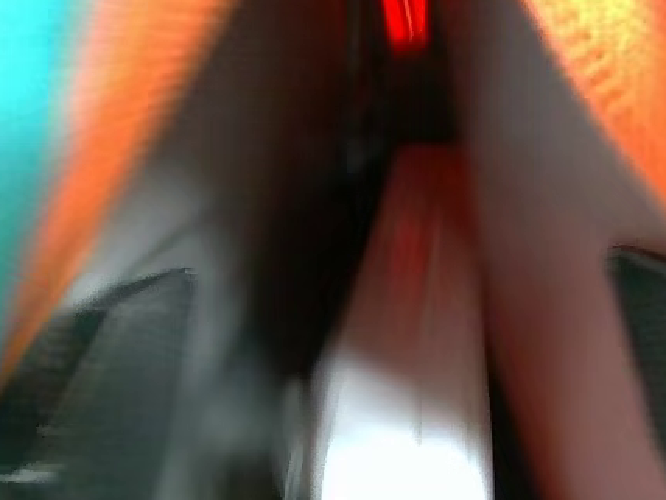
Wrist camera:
[request] In this picture, how far from the camera is the surface at (8, 390)?
(A) 6.5 cm
(B) 13.8 cm
[reply] (A)
[request] Find the distance between the surface at (98, 301) and the camera.
(A) 8.0 cm
(B) 5.0 cm
[reply] (A)
[request] Is the distance from the camera to the surface at (52, 385) greater than the distance to the surface at (181, 348)?
(A) Yes
(B) No
[reply] (B)
